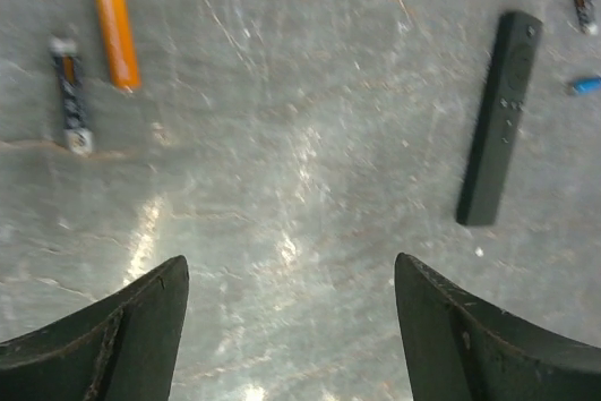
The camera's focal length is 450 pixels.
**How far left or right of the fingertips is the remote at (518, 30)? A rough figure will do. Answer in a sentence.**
The off-center distance of the remote at (518, 30) from the gripper centerline is 15 centimetres right.

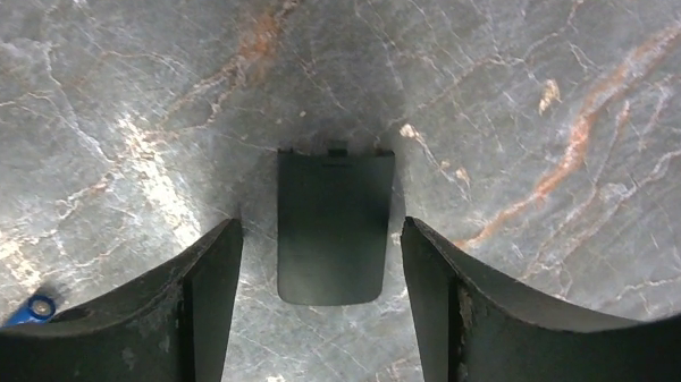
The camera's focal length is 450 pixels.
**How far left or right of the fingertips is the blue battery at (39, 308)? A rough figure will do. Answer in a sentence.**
The off-center distance of the blue battery at (39, 308) from the gripper centerline is 10 centimetres left.

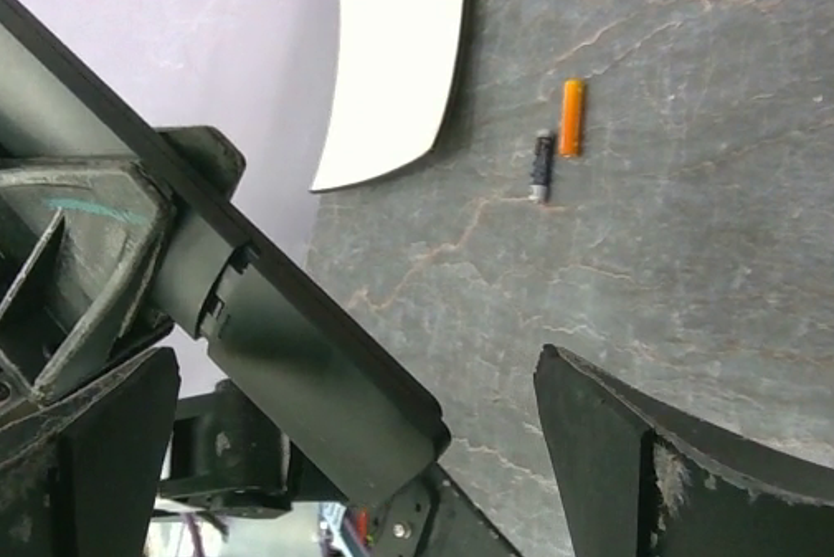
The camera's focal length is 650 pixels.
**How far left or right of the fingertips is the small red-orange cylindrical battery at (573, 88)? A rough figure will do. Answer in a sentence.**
The off-center distance of the small red-orange cylindrical battery at (573, 88) from the gripper centerline is 12 centimetres right.

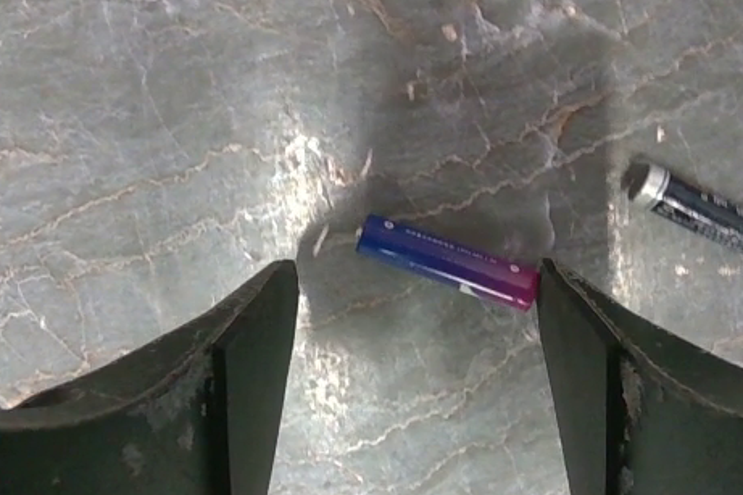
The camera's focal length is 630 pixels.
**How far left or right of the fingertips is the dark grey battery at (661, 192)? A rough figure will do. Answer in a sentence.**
The off-center distance of the dark grey battery at (661, 192) from the gripper centerline is 5 centimetres right.

